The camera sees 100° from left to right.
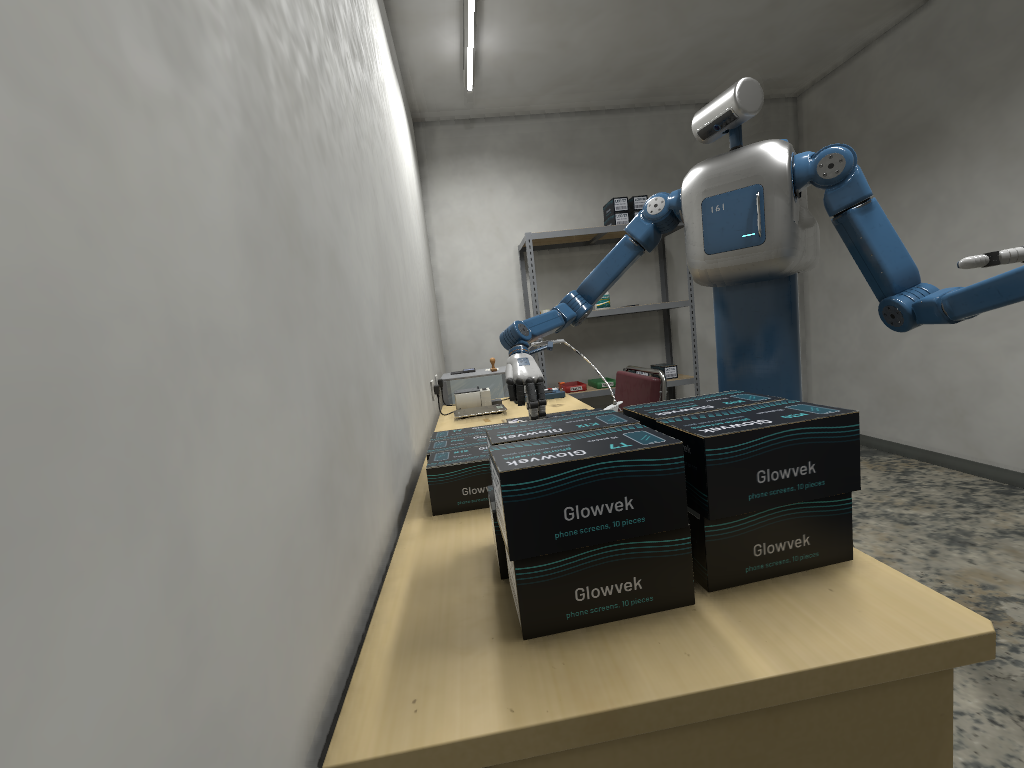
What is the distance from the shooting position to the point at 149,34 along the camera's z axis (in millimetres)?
268

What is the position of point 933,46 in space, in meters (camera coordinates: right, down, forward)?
(2.291, -1.835, 2.333)

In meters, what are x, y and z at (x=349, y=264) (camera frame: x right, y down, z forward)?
(-0.265, -0.195, 0.699)

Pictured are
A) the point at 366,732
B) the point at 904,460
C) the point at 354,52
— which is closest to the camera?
the point at 366,732

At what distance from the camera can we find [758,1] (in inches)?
86.04

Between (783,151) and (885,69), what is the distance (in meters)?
2.297

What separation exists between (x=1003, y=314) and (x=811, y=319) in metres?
1.220

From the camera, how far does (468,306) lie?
3.148 m

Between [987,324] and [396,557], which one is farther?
[987,324]

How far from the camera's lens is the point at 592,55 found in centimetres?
246.8

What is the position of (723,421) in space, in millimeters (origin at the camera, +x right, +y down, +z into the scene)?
(254, 45, 516)

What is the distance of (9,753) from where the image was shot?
146mm

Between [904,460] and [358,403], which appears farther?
[904,460]

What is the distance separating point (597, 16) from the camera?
216.0cm

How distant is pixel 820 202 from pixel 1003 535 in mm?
2407

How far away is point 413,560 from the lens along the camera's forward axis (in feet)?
2.140

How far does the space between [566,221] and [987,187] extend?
7.375 feet

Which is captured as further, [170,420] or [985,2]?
[985,2]

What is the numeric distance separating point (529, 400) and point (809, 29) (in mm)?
2928

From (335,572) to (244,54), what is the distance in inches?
20.51

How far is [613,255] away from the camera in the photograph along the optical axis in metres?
1.631

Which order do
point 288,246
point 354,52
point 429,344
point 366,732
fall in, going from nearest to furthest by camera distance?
1. point 366,732
2. point 288,246
3. point 354,52
4. point 429,344

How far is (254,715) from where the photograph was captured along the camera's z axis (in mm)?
287
